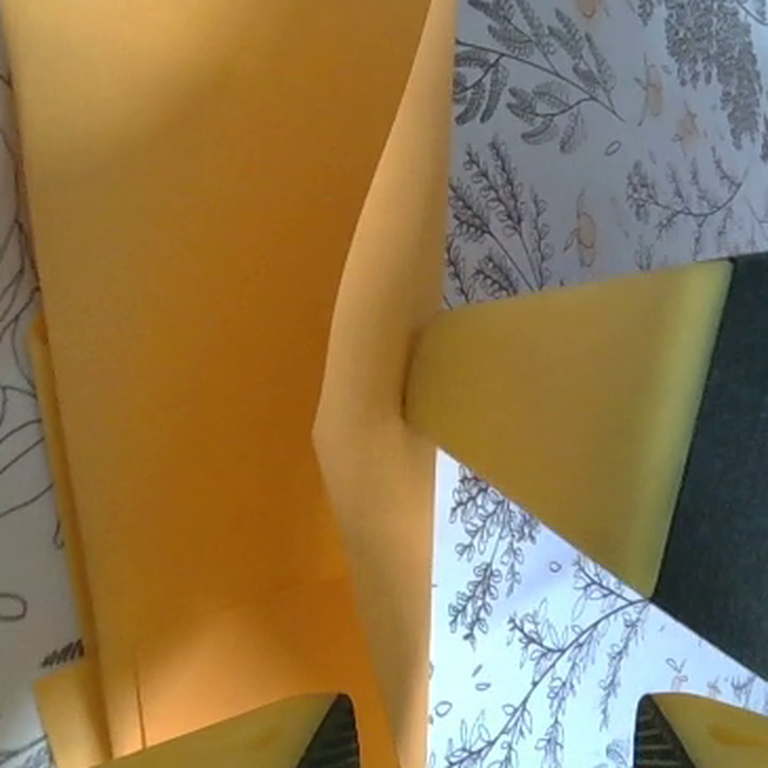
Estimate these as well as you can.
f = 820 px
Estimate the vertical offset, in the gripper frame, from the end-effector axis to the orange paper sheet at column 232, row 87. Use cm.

up by 7cm

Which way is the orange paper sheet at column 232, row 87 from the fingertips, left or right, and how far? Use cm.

left by 4cm

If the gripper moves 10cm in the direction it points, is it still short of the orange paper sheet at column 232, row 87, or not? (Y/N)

N

